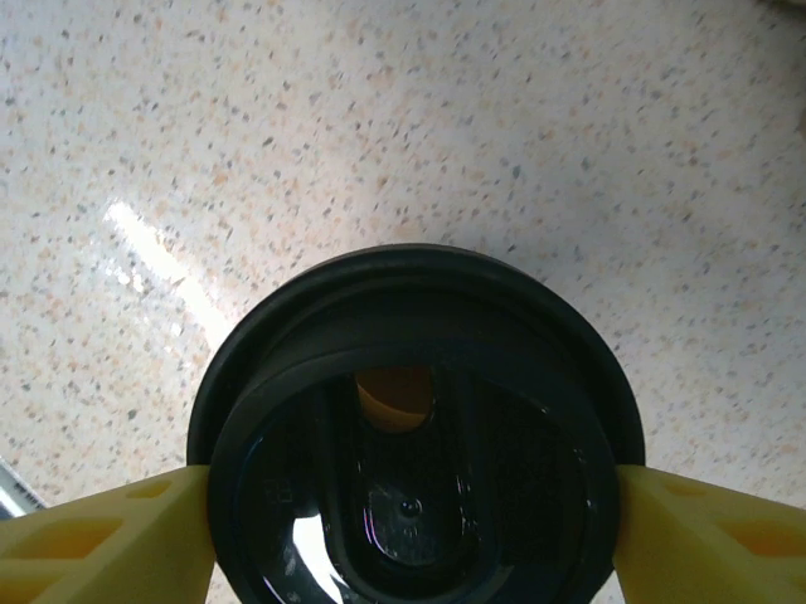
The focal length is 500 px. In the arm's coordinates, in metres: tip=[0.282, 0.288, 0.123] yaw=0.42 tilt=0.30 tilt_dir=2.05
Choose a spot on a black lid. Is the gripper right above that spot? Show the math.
Black lid: pixel (412, 424)
Spot straight below the gripper: (412, 490)
Gap right in the image ≈ 0.000 m
Gap up in the image ≈ 0.015 m
Image right, in the arm's axes = (cos(yaw), sin(yaw)) = (cos(0.42), sin(0.42)) = (0.913, 0.408)
Image up, in the arm's axes = (-sin(yaw), cos(yaw)) = (-0.408, 0.913)
Move = gap right × image right + gap up × image up = 0.000 × (0.913, 0.408) + 0.015 × (-0.408, 0.913) = (-0.006, 0.014) m
New position = tip + move = (0.282, 0.288) + (-0.006, 0.014) = (0.276, 0.302) m
Length of the move = √((-0.006)² + 0.014²) = 0.015 m
Lined up (within 0.02 m)? 0.015 < 0.02, so yes
